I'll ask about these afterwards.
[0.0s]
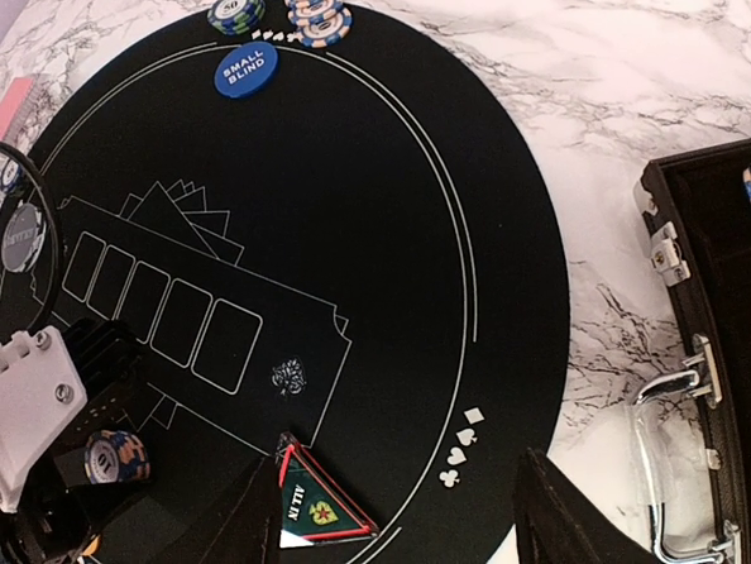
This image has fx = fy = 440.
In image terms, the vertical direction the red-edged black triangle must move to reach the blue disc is up.
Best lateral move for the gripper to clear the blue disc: right.
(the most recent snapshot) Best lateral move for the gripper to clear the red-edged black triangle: right.
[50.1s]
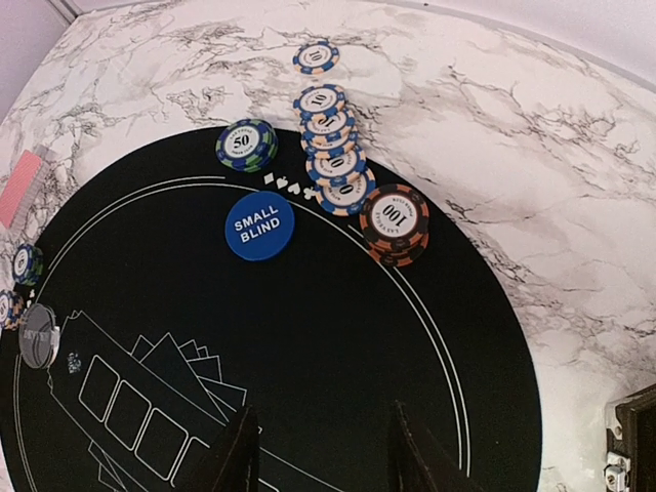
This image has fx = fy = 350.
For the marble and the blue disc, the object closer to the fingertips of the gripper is the blue disc.
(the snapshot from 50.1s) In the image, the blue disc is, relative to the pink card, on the right.
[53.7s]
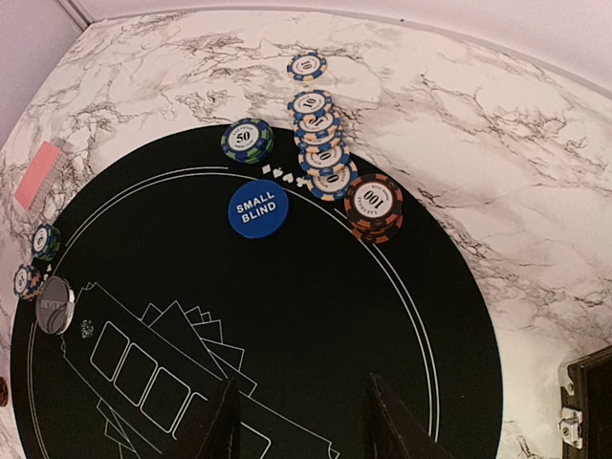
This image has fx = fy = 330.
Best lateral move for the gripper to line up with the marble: right.
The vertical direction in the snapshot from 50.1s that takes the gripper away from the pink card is down.
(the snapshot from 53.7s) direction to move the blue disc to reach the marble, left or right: right
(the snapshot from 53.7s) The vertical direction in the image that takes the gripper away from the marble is down.
